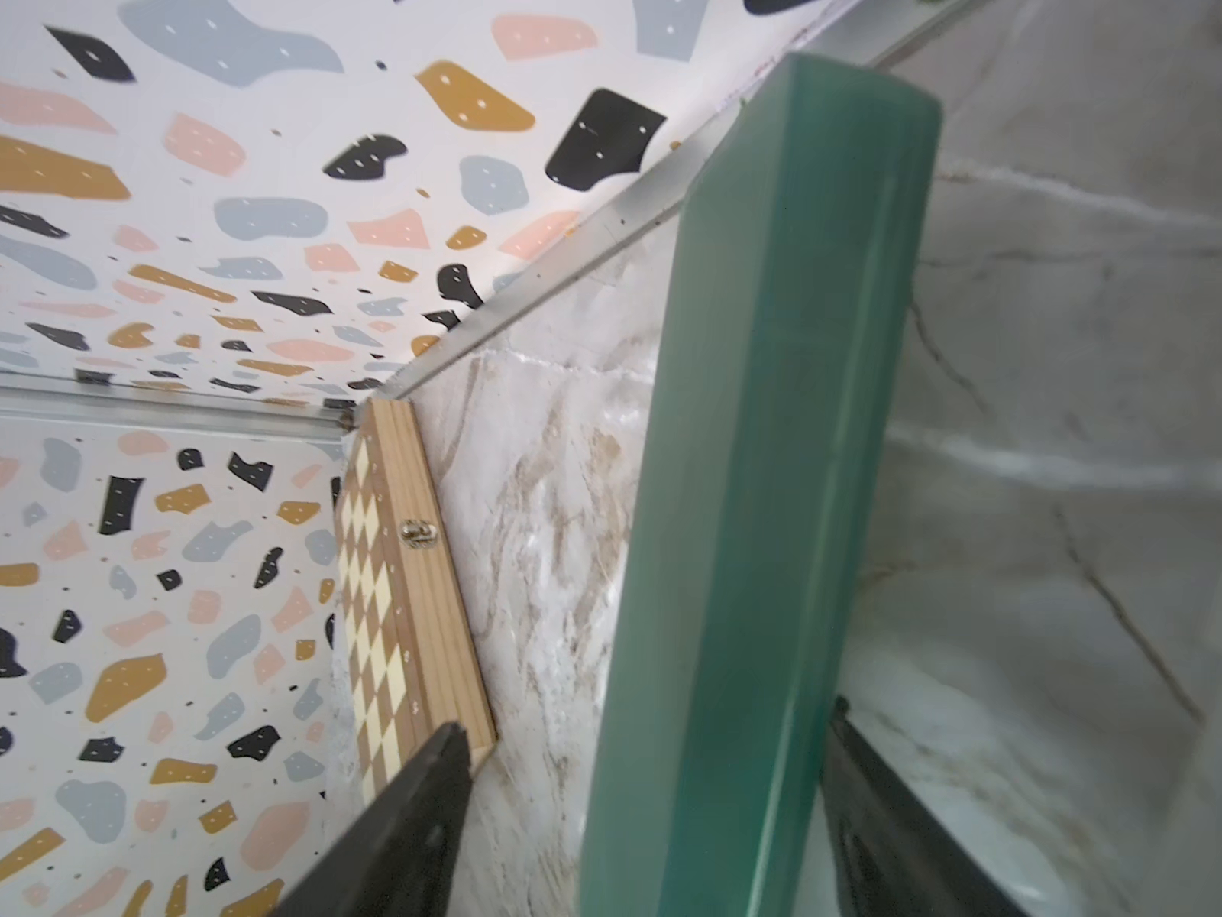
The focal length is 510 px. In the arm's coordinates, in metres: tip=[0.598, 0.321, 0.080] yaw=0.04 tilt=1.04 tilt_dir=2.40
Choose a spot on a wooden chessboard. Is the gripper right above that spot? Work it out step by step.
Wooden chessboard: pixel (417, 685)
Where the gripper would land: (806, 701)
Gap right in the image ≈ -0.188 m
Gap up in the image ≈ -0.022 m (as if seen from straight overhead; perspective puts the point's pixel above the landing spot)
Image right, in the arm's axes = (cos(yaw), sin(yaw)) = (cos(0.04), sin(0.04)) = (0.999, 0.040)
Image up, in the arm's axes = (-sin(yaw), cos(yaw)) = (-0.040, 0.999)
Move = gap right × image right + gap up × image up = -0.188 × (0.999, 0.040) + (-0.022) × (-0.040, 0.999) = (-0.187, -0.029) m
Goal = tip + move = (0.598, 0.321) + (-0.187, -0.029) = (0.411, 0.292) m
Distance to move = √((-0.187)² + (-0.029)²) = 0.189 m
Lined up (within 0.02 m)? 0.189 ≥ 0.02, so no
